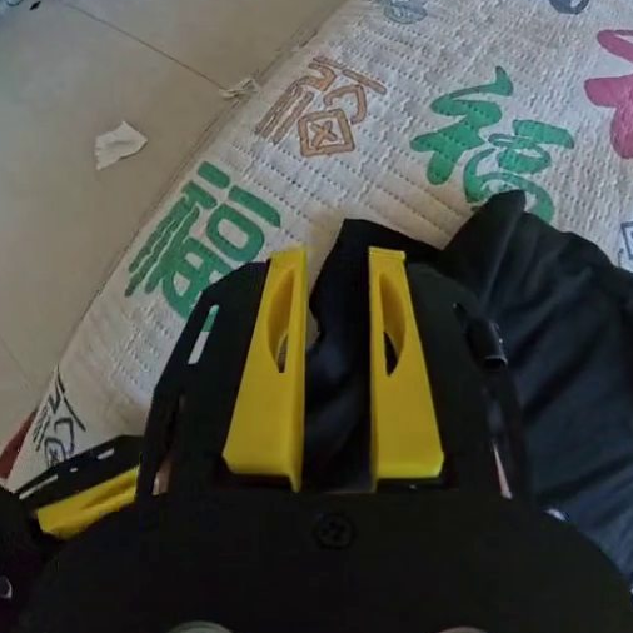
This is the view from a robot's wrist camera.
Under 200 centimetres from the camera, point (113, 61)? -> yes
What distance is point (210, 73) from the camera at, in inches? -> 25 inches, roughly.
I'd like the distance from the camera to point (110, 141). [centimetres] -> Approximately 66 centimetres.
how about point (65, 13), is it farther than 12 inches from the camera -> yes
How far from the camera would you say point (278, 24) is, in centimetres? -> Roughly 62 centimetres.
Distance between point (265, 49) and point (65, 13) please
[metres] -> Close to 0.80 metres.
